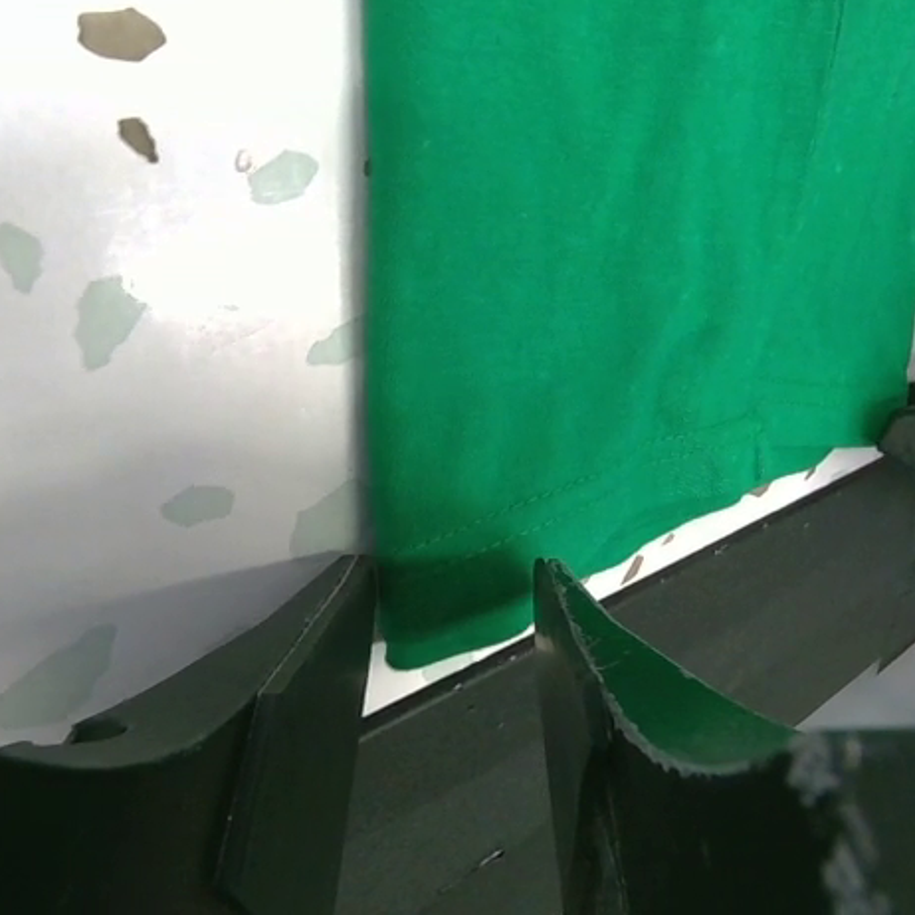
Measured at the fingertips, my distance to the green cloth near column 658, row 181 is 3.6in.
